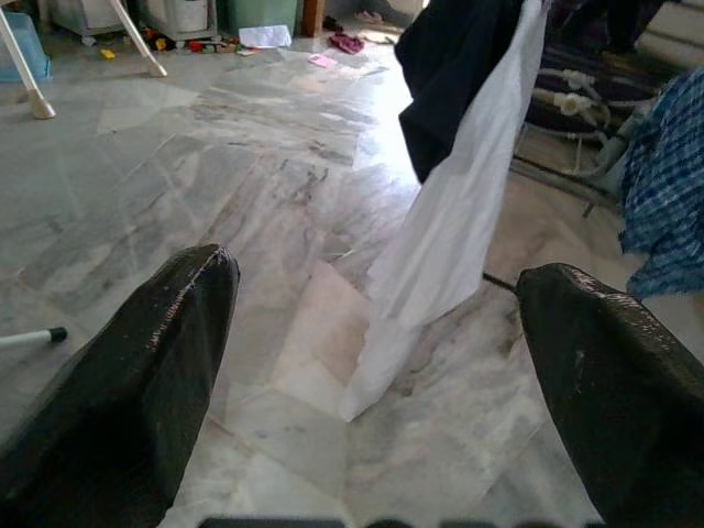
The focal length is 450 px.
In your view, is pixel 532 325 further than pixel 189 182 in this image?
No

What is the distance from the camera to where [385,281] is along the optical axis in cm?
57.8

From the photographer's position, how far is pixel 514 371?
3.402ft

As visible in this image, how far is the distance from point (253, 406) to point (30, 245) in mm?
668

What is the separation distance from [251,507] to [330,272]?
0.570 m

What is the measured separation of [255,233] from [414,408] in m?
0.612

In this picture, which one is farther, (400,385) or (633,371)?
(400,385)

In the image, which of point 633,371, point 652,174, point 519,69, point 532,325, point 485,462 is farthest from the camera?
point 485,462

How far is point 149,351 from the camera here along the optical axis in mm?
61

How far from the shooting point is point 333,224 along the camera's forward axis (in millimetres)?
1297

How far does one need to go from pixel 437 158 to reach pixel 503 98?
0.083 meters

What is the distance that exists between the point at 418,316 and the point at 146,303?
520 millimetres

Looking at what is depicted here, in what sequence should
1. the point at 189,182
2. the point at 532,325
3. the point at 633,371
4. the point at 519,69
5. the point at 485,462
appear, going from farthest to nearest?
the point at 189,182 > the point at 485,462 > the point at 519,69 > the point at 532,325 > the point at 633,371

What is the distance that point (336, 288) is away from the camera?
1.109 meters

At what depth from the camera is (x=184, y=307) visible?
0.233 ft

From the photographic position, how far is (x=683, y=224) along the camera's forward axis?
22.22 inches

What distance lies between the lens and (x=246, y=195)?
1.325 meters

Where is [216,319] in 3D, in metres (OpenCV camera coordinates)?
(-0.026, 0.012, 0.085)

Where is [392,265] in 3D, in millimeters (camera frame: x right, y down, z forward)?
(49, 11, 563)

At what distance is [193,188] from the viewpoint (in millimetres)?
1301

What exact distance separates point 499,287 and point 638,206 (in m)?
0.645

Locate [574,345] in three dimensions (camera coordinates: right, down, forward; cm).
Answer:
(3.9, 1.6, 7.9)
